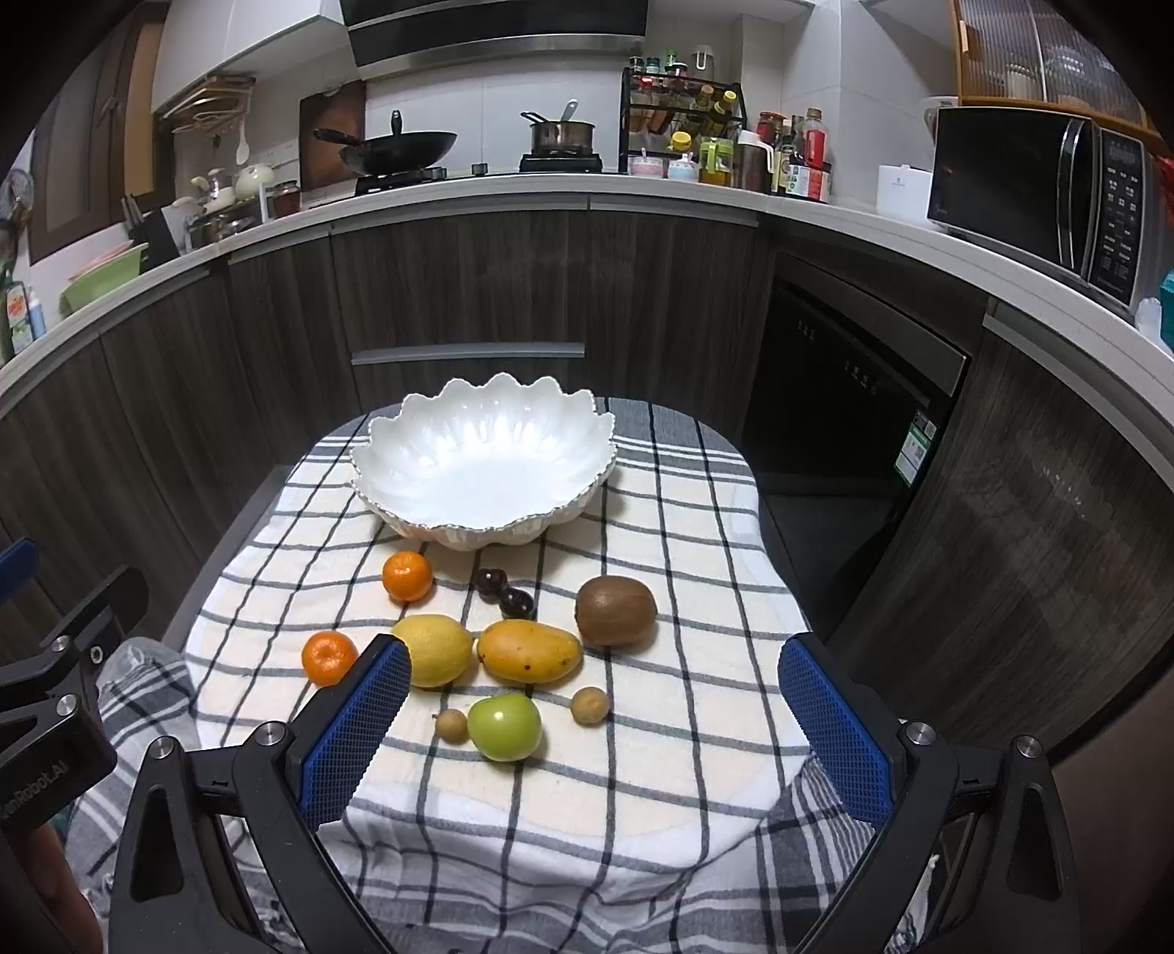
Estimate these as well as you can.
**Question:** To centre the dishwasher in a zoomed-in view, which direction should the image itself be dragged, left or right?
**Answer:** left

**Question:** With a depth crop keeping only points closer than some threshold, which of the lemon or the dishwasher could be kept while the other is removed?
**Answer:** the lemon

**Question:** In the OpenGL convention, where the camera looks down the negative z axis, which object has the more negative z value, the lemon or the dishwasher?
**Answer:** the dishwasher

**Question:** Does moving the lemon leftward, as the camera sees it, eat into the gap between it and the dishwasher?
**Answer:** no

